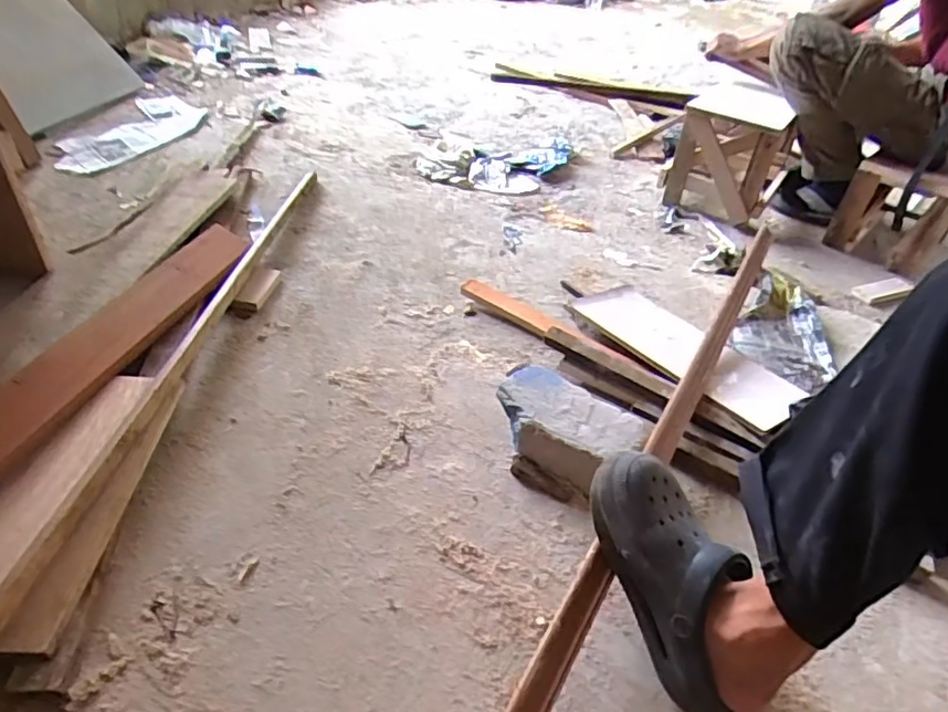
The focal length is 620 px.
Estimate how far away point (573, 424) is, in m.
0.835
